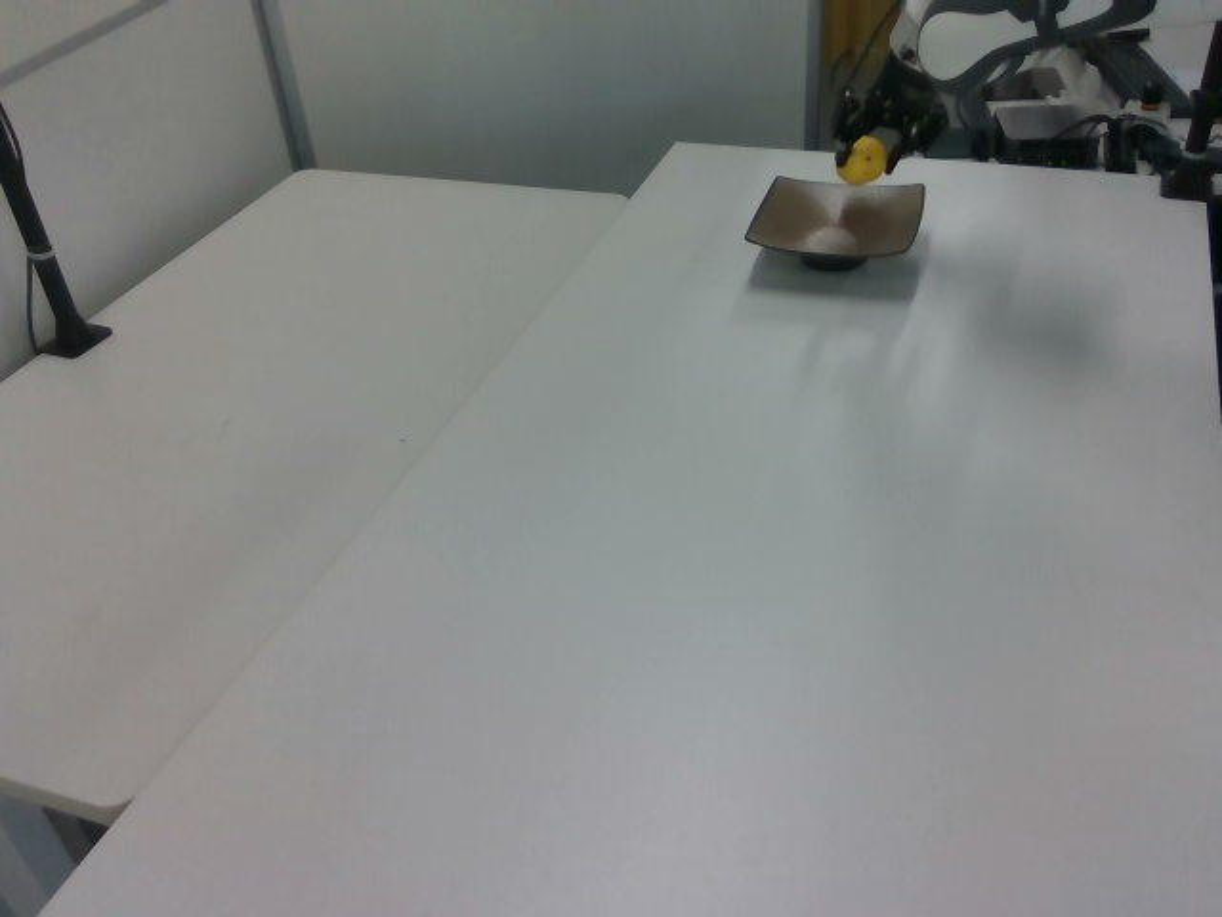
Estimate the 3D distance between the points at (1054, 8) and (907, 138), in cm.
35.9
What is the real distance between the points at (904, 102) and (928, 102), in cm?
3.3
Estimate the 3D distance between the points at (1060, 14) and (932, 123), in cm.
34.7
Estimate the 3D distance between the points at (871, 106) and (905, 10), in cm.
12.5
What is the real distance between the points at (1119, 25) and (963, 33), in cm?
15.2
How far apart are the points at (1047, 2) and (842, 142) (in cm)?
39.3
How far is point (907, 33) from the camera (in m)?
1.331
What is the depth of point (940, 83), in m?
1.225
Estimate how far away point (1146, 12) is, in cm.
106.7
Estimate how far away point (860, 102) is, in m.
1.429
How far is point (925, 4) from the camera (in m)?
1.301
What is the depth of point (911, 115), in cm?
144.1
